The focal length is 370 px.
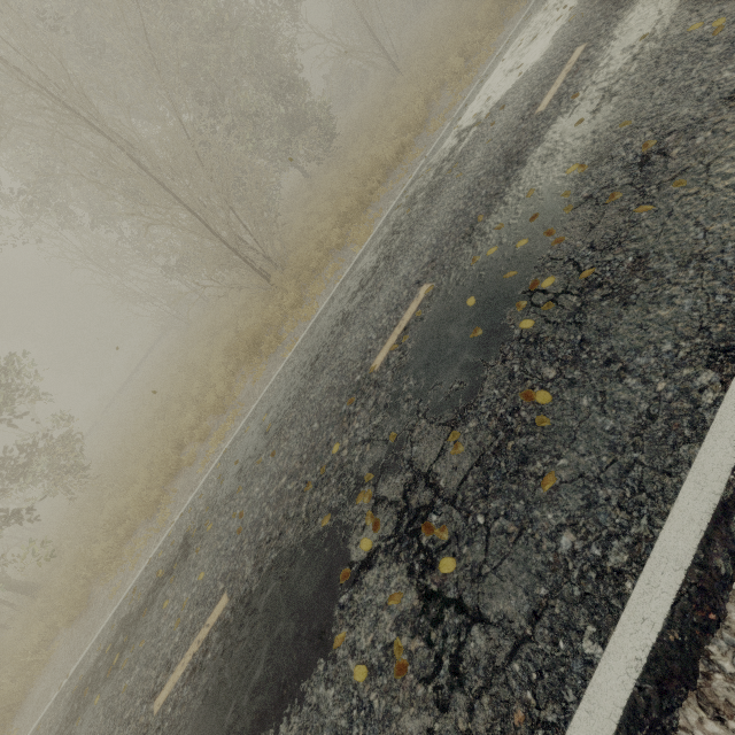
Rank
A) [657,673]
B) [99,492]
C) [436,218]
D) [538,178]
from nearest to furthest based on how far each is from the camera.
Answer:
[657,673]
[538,178]
[436,218]
[99,492]

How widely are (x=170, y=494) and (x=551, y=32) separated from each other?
13408 millimetres

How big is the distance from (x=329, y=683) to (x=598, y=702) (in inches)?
82.1

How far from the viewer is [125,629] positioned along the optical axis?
6352 millimetres

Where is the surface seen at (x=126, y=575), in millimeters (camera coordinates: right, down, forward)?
(-5483, 4750, 8375)

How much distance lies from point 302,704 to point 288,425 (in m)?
3.63

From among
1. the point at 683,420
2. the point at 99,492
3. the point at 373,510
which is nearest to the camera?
the point at 683,420

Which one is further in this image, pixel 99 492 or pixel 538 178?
pixel 99 492

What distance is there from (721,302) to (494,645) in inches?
112

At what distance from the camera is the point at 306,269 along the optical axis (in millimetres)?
10641

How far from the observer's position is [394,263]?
22.0 feet

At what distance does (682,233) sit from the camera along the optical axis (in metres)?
3.08

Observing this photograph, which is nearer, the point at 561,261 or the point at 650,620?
the point at 650,620

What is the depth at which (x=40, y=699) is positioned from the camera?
313 inches

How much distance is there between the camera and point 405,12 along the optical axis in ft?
101

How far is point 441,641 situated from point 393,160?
1180 cm

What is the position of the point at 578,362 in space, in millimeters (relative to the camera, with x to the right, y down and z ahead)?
(1776, -44, 3098)

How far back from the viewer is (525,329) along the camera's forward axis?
3672 millimetres

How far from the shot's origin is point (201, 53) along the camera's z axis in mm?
13406

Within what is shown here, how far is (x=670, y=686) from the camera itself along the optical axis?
189cm

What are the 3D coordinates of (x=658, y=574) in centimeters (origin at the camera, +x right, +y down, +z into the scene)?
(166, 118, 209)

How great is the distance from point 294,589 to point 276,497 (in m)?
1.44

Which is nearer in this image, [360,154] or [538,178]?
[538,178]
